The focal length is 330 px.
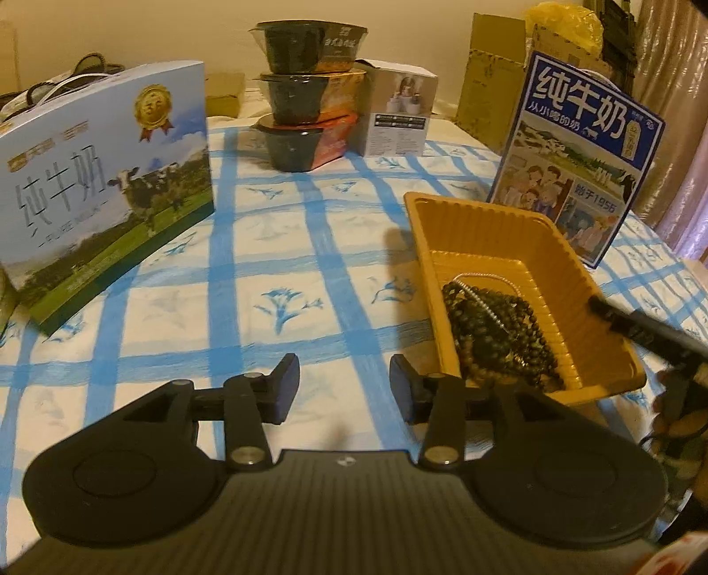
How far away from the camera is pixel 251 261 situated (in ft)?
1.127

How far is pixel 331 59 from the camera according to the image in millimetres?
427

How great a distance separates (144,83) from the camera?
0.751 feet

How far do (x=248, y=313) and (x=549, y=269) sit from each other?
1.146 ft

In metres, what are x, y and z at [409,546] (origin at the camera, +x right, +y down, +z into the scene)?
(0.010, 0.041, 0.037)

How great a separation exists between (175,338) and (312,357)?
0.122 m

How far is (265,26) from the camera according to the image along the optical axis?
1.177 ft

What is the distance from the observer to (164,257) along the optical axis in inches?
13.10

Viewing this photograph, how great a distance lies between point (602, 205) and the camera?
376 millimetres

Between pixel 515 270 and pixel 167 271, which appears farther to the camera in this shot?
pixel 515 270

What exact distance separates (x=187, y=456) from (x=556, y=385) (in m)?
0.310

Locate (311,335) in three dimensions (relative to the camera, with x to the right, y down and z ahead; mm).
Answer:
(-29, 48, 283)

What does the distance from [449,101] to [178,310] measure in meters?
1.265

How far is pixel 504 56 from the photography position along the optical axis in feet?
2.143

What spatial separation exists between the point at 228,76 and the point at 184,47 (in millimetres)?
212

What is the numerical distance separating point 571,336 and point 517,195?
24.6 cm

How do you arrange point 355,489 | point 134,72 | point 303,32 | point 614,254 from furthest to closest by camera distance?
point 614,254 → point 303,32 → point 134,72 → point 355,489

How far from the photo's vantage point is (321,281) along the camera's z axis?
0.334m

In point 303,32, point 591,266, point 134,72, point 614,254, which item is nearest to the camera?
point 134,72

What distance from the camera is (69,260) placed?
0.764 feet

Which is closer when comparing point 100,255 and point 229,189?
point 100,255

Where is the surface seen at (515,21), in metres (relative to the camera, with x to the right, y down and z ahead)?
(0.438, -0.666, 0.564)

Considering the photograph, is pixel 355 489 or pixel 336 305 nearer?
pixel 355 489
